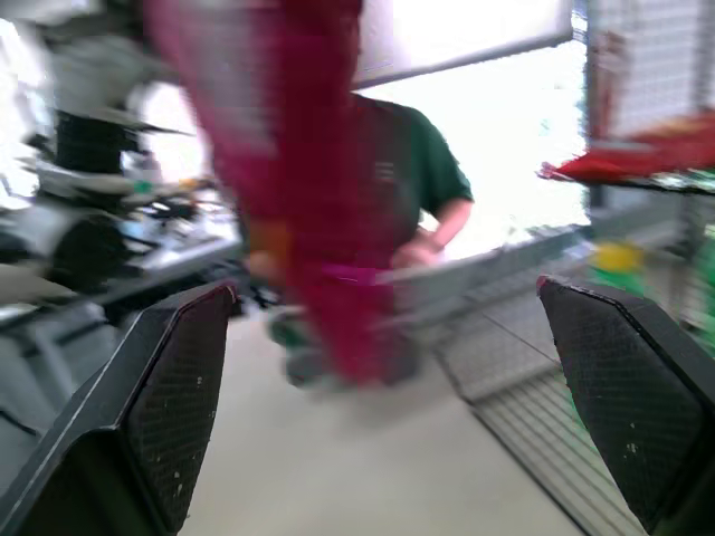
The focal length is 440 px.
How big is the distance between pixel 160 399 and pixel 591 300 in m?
0.076

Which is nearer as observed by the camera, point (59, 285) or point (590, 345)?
point (590, 345)

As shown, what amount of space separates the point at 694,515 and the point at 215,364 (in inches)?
3.19

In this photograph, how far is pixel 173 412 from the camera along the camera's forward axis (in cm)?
6.8

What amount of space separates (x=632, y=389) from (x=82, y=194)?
360mm

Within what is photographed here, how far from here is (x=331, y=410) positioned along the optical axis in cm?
43.9

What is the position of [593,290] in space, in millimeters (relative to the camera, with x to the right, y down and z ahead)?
(46, 5, 83)

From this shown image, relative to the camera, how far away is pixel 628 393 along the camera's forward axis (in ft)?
0.234

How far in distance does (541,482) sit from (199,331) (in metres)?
0.322

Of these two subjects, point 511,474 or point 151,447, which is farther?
point 511,474

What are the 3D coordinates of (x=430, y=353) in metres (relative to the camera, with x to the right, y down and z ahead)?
(0.089, 0.098, 0.501)

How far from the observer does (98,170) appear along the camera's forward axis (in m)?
0.321

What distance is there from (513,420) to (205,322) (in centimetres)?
36.5

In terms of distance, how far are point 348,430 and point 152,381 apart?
371 mm

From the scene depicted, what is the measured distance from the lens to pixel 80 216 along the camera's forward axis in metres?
0.327

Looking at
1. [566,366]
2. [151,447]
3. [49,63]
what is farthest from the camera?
[49,63]

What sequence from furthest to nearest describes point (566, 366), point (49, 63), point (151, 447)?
point (49, 63) → point (566, 366) → point (151, 447)

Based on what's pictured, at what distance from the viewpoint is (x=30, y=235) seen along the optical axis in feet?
1.064

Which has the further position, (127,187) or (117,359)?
(127,187)

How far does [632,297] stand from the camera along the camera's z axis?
77 millimetres

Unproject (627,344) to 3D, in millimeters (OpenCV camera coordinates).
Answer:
(45, 13, 71)

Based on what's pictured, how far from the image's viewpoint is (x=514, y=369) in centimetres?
44.9

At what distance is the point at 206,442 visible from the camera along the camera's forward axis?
81 millimetres
